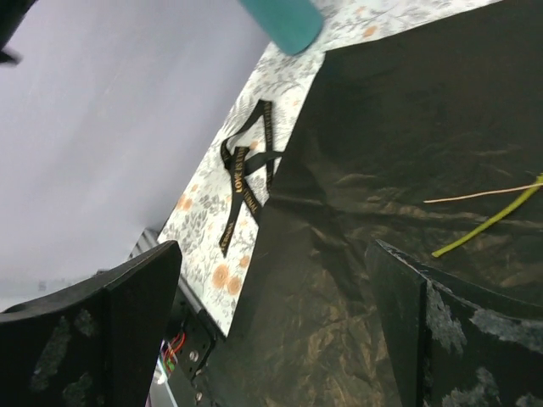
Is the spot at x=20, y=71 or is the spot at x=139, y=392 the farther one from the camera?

The spot at x=20, y=71

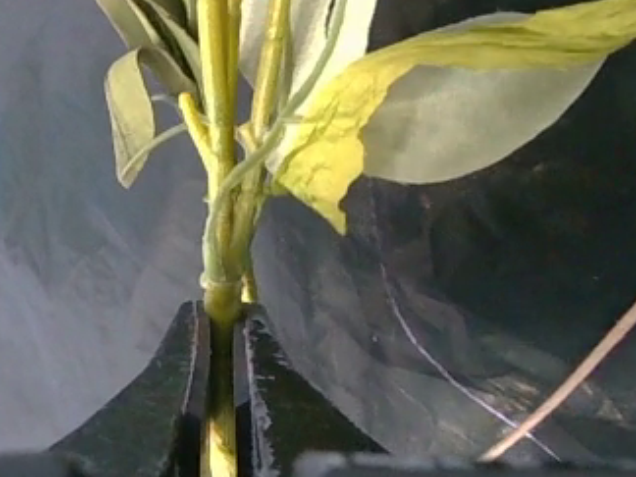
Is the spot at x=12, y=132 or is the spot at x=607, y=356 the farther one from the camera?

The spot at x=12, y=132

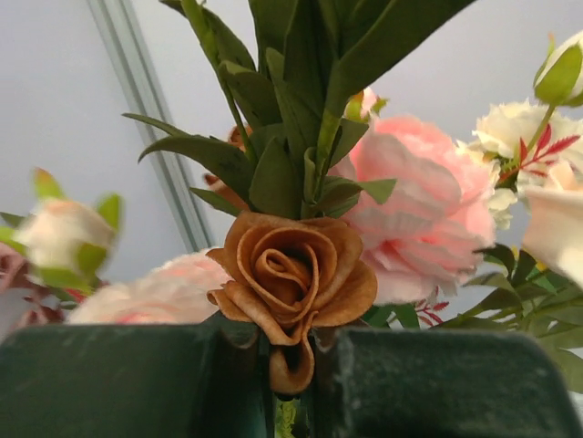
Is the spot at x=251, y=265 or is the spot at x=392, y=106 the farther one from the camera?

The spot at x=392, y=106

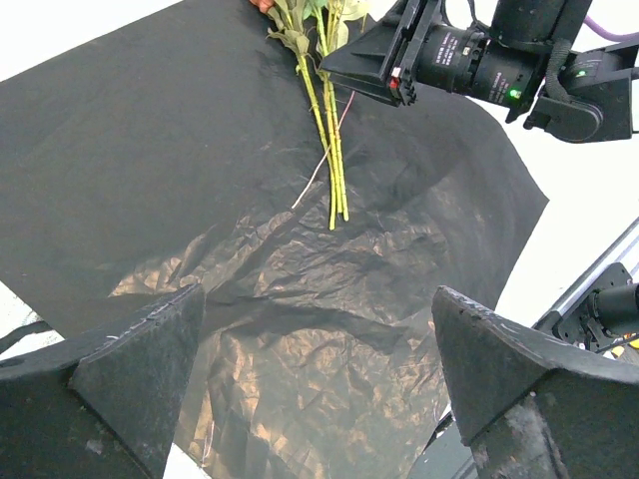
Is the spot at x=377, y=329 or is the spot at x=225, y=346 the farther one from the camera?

The spot at x=377, y=329

